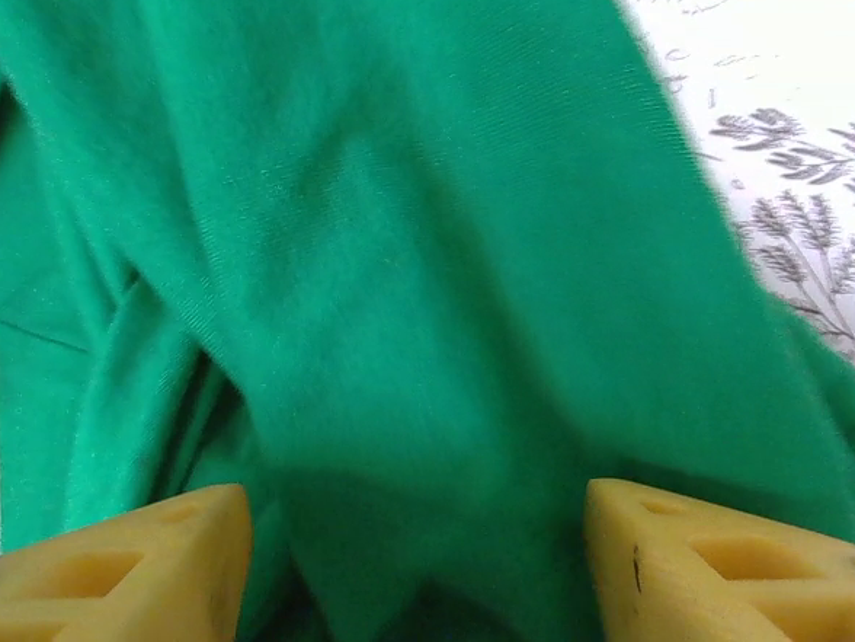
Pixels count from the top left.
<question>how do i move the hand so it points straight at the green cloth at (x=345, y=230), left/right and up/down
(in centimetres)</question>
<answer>left: 1.2; up: 4.0</answer>
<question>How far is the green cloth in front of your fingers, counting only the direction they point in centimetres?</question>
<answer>2.3</answer>
